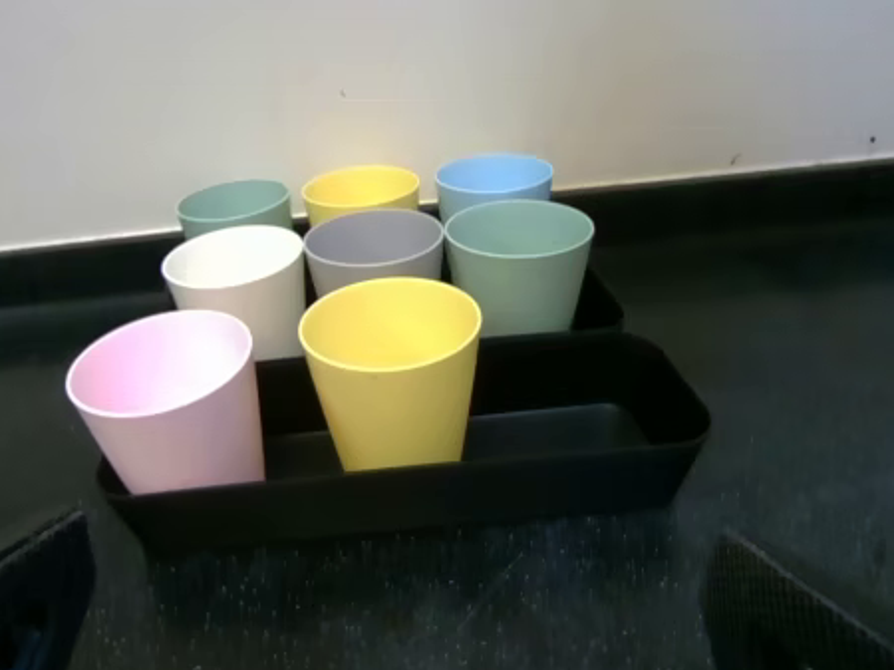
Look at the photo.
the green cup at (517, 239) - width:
8 centimeters.
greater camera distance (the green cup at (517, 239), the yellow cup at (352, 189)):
The yellow cup.
